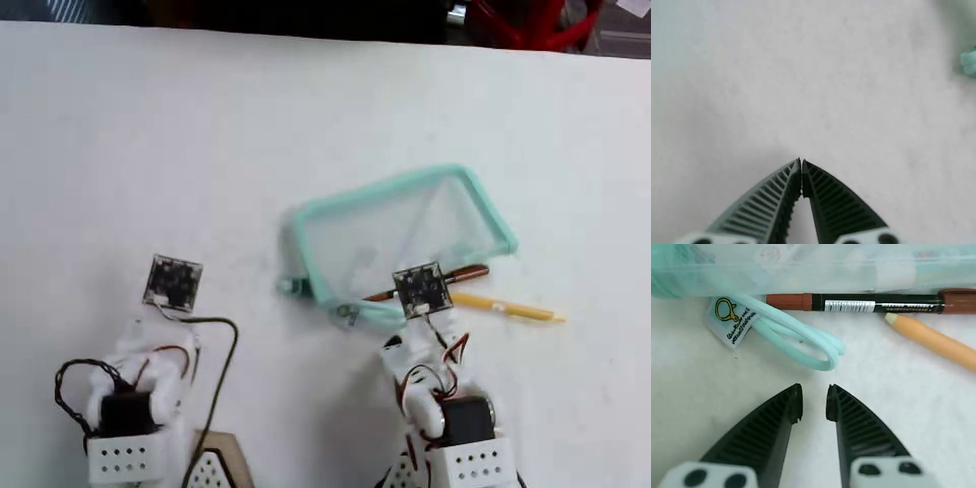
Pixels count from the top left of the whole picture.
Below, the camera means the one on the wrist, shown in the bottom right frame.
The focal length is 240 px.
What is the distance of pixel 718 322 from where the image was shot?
0.575ft

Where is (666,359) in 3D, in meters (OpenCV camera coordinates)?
(-0.107, -0.005, 0.180)

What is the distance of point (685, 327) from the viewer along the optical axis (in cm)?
18.3

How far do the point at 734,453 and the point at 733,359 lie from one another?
0.103 meters

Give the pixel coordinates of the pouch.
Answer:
(804,255)

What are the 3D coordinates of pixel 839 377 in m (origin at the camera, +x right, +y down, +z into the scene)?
(0.020, 0.009, 0.181)

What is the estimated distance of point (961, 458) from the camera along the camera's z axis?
175 millimetres

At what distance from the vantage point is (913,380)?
0.595 ft

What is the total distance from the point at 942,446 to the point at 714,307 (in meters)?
0.193

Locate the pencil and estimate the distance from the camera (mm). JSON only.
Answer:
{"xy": [941, 344], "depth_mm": 172}

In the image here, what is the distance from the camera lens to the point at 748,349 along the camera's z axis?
0.182m

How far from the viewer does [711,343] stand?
182 mm

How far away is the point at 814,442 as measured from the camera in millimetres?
176

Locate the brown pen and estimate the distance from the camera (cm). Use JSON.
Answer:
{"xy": [870, 304], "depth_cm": 17.1}

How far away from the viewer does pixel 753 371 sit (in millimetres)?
180

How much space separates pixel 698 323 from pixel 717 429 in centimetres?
7.9

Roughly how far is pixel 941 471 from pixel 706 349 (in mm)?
194
